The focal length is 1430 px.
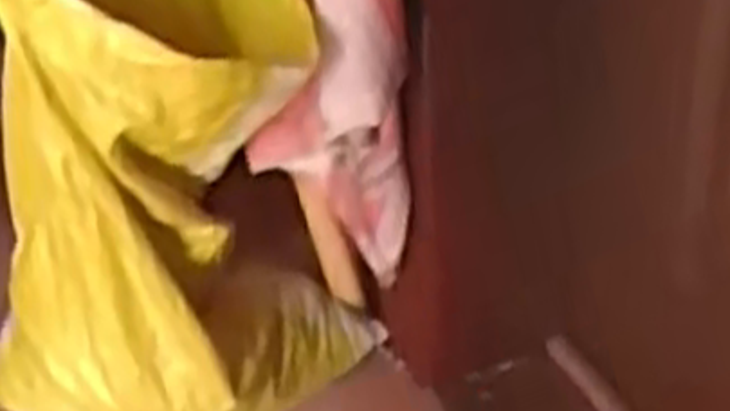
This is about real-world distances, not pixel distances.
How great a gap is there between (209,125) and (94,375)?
415mm

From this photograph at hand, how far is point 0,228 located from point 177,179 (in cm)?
31.7

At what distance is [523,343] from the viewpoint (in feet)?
5.391

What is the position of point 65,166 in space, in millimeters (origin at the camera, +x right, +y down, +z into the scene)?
(-256, -33, 1226)

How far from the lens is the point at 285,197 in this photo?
1.422m

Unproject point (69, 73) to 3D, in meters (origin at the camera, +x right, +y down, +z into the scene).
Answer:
(-0.221, -0.099, 1.067)

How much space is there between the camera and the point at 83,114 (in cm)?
109.5

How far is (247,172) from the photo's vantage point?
4.440 ft

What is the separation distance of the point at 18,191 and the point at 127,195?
181mm

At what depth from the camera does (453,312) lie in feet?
5.327

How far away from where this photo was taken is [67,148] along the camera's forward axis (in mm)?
1192

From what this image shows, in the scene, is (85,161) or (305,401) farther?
(305,401)

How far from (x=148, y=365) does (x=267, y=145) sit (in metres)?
0.253

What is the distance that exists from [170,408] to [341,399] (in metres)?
0.186

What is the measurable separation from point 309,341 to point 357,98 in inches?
13.72

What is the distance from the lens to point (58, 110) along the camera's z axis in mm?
1132

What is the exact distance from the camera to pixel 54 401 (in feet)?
4.873

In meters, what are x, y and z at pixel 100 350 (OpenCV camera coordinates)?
(-0.260, 0.142, 1.415)

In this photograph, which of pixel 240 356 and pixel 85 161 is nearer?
pixel 85 161

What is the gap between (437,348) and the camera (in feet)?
5.424
